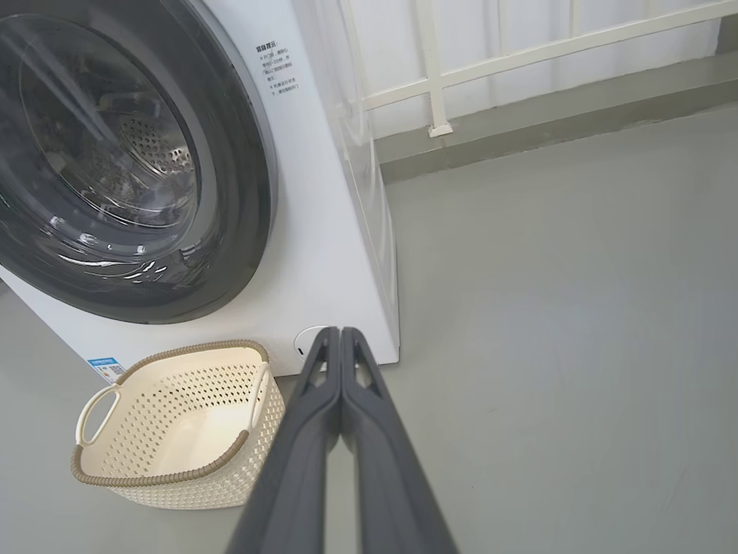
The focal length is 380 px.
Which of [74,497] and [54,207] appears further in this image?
[74,497]

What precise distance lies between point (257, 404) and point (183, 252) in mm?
219

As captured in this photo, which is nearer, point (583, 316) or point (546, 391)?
point (546, 391)

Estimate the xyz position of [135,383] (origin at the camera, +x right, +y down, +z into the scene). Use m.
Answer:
(-0.391, 0.180, 0.596)

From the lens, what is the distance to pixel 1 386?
2.913 ft

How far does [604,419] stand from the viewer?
488 mm

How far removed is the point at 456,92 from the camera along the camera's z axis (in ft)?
4.120

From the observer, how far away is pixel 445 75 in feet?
3.803

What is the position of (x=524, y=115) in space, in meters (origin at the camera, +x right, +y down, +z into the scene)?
(0.468, -0.489, 1.185)

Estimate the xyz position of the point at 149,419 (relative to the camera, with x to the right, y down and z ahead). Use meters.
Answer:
(-0.375, 0.246, 0.611)

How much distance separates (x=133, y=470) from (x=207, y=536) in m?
0.180

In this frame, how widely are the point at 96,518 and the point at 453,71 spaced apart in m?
1.355

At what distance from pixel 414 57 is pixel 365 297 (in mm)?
930

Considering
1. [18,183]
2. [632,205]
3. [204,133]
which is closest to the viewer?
[204,133]

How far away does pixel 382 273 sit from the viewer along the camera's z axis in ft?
1.922

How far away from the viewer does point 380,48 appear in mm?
1127

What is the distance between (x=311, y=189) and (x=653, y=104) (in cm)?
110.7

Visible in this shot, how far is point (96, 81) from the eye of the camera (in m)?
0.382

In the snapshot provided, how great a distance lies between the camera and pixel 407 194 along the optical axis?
114.9cm

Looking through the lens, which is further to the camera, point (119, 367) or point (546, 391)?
point (119, 367)

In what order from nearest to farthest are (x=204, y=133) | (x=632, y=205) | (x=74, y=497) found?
(x=204, y=133)
(x=74, y=497)
(x=632, y=205)

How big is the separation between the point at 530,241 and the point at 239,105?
661 mm

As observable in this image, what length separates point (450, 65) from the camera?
1.174 m
